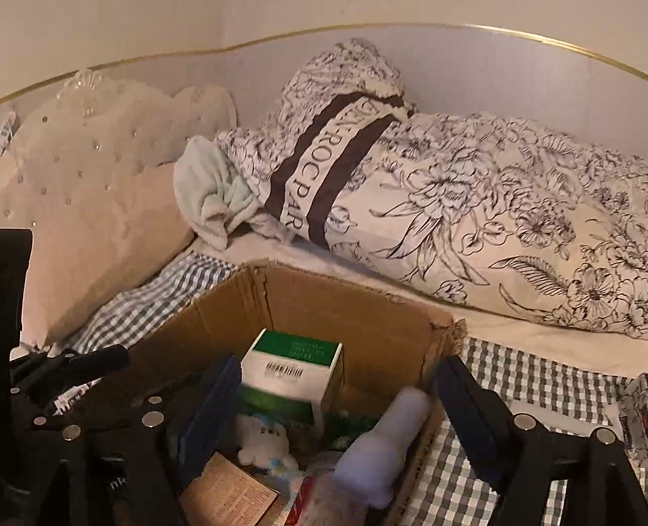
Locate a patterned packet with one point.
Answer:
[641, 419]

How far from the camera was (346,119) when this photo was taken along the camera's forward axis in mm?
525

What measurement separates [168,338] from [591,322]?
0.569 metres

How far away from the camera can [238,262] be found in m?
0.635

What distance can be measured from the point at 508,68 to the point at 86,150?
1.612 meters

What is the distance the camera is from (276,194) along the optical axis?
54.6 centimetres

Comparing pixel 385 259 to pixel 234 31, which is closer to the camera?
pixel 385 259

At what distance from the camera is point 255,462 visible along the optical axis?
24.1 cm

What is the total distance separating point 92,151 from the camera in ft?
3.125

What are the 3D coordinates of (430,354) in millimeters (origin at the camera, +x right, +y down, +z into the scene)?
(96, 83, 263)

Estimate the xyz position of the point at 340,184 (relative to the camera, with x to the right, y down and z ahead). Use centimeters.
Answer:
(2.6, -12.8, 49.6)

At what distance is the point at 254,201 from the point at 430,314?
0.491 meters

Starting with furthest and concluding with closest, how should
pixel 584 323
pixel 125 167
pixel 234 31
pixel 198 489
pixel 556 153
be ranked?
1. pixel 234 31
2. pixel 125 167
3. pixel 556 153
4. pixel 584 323
5. pixel 198 489

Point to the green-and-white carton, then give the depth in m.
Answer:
[292,369], 0.286 m

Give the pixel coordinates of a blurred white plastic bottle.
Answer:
(388, 445)

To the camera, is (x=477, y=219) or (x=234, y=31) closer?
(x=477, y=219)

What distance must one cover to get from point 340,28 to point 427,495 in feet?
4.820

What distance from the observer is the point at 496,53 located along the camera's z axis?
2.599 feet

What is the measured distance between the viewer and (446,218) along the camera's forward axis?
0.442m

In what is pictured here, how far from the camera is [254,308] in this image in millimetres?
339
